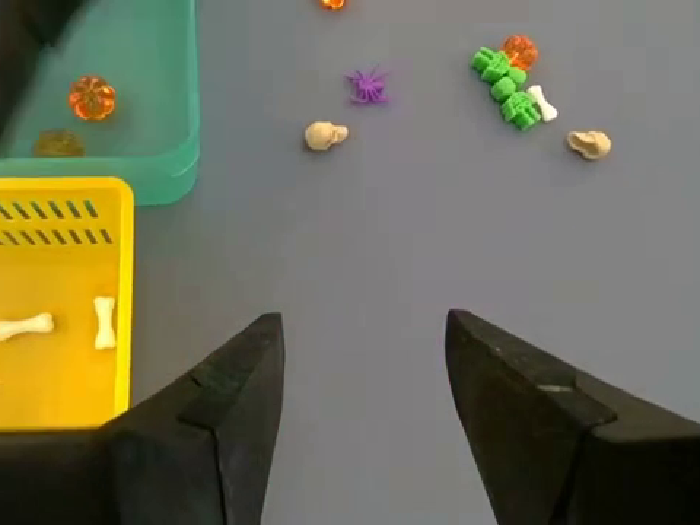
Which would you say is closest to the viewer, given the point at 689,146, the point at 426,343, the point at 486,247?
the point at 426,343

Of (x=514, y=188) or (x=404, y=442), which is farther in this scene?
(x=514, y=188)

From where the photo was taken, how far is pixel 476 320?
0.10 m

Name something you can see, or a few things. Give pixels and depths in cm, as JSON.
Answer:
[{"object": "yellow basket", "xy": [0, 401], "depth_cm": 20.2}, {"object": "purple spider", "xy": [366, 85], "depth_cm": 28.6}, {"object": "bones", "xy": [25, 328], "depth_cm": 20.8}]

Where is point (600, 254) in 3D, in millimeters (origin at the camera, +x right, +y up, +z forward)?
(147, 5, 290)

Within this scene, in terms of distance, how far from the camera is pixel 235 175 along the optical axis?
25.7 cm

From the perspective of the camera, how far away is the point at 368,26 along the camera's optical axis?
30.2 cm

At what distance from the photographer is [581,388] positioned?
72 millimetres

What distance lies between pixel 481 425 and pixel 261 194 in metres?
0.20

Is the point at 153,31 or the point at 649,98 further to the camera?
the point at 649,98

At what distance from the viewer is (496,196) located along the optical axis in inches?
11.28

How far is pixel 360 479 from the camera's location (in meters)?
0.23

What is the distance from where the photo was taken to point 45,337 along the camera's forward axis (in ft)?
0.70

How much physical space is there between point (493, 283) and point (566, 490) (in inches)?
8.33

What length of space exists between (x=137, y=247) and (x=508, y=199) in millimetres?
211

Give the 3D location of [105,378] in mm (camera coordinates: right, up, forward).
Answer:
(-114, -54, 214)

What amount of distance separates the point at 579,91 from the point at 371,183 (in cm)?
16.3

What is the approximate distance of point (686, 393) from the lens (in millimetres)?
277
